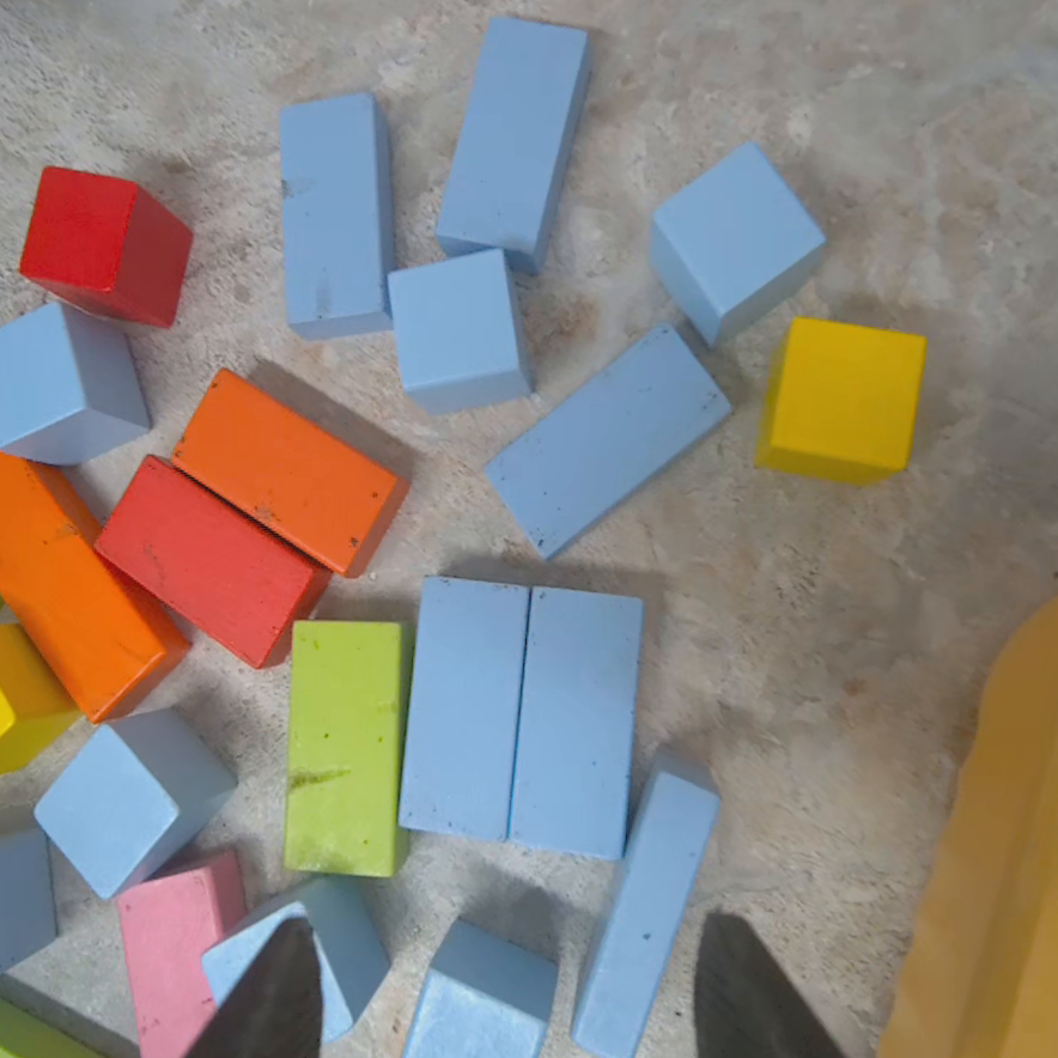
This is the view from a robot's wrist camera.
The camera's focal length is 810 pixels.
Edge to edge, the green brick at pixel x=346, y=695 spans 3.0 cm.
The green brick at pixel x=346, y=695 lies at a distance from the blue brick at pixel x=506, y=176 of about 13.9 cm.
